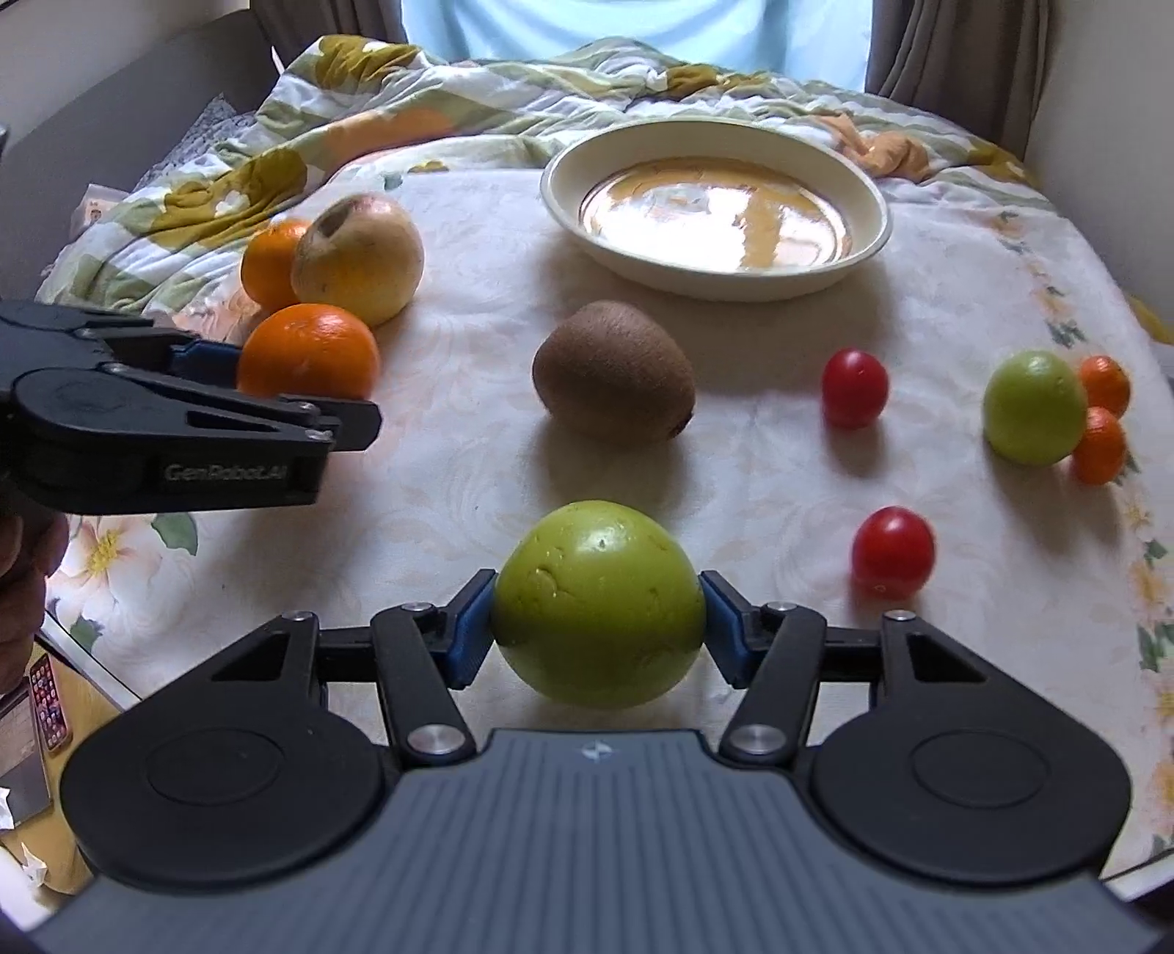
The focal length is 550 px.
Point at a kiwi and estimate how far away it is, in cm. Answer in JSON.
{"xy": [613, 376], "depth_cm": 18.5}
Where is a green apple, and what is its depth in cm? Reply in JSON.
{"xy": [596, 601], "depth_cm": 10.6}
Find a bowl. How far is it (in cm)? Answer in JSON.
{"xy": [580, 173], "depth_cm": 30.1}
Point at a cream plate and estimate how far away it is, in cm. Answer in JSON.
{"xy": [719, 210], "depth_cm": 29.3}
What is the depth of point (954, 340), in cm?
23.1
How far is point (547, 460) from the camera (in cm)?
20.5
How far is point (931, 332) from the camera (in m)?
0.235
